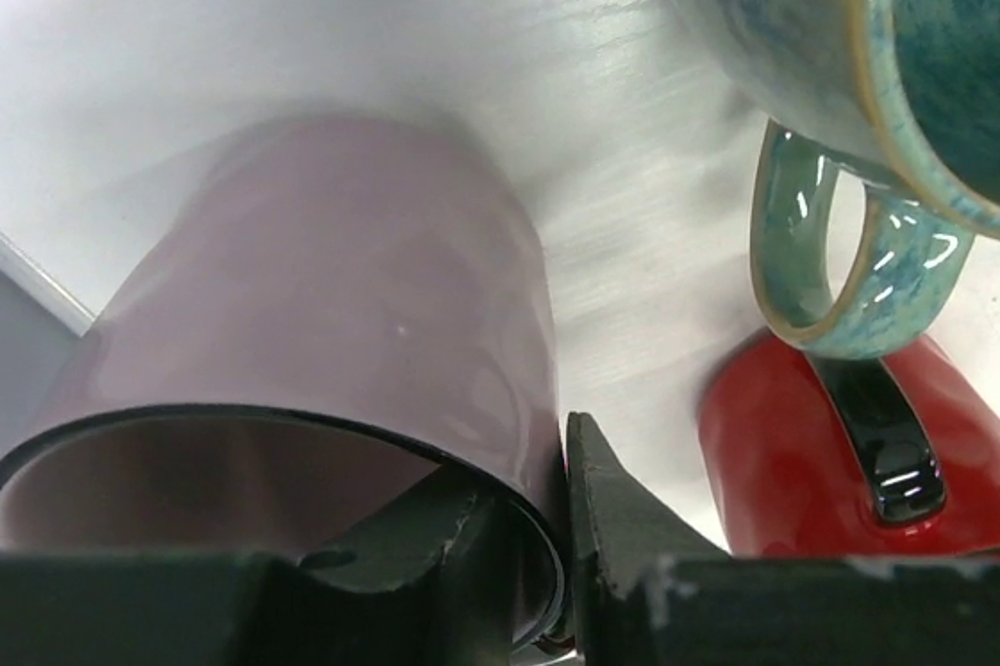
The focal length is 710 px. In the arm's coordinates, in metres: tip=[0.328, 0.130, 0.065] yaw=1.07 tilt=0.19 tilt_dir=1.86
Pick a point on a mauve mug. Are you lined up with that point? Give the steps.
Mauve mug: at (340, 300)
Spot straight below the gripper: (544, 424)
Offset right in the image ≈ -0.031 m
Offset up in the image ≈ 0.048 m
Image right, in the arm's axes = (cos(yaw), sin(yaw)) = (cos(1.07), sin(1.07)) = (0.480, 0.877)
Image up, in the arm's axes = (-sin(yaw), cos(yaw)) = (-0.877, 0.480)
Move = offset right × image right + offset up × image up = -0.031 × (0.480, 0.877) + 0.048 × (-0.877, 0.480) = (-0.057, -0.004) m
Goal = tip + move = (0.328, 0.130) + (-0.057, -0.004) = (0.271, 0.126) m
Distance to move = √((-0.057)² + (-0.004)²) = 0.057 m
Lined up (within 0.02 m)? 0.057 ≥ 0.02, so no
